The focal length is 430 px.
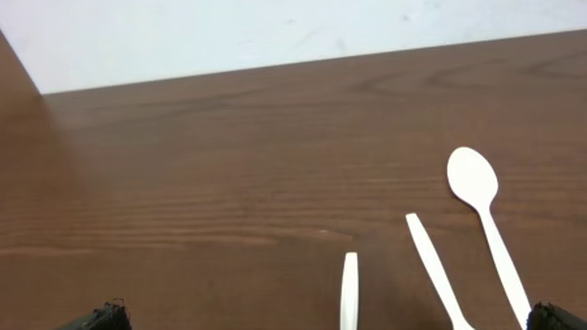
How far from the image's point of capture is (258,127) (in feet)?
1.594

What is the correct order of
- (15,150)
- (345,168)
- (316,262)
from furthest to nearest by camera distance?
(15,150) > (345,168) > (316,262)

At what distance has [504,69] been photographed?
1.590 feet

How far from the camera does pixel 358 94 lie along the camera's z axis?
0.503 m

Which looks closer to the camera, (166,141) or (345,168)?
(345,168)

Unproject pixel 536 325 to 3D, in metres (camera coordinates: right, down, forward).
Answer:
(0.053, 0.035, 0.087)

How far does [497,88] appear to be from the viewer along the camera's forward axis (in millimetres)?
453

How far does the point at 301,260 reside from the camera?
0.315m

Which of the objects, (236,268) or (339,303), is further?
(236,268)

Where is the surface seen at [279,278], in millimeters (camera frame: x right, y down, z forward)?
(-9, 82, 306)

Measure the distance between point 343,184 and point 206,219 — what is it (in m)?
0.124

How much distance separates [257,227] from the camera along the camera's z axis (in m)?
0.354

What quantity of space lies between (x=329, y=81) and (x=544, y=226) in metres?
0.322

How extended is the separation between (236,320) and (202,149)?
0.760ft

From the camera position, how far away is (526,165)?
1.138 ft

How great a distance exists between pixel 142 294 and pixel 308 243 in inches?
5.08

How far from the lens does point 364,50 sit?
1.884ft

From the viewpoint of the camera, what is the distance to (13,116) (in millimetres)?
643

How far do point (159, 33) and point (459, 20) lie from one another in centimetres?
40.0

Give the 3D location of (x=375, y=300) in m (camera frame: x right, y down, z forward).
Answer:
(0.054, 0.090, 0.274)

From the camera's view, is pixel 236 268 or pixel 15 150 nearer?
pixel 236 268

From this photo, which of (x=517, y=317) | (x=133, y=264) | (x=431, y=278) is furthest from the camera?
(x=133, y=264)

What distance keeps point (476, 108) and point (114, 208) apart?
375mm
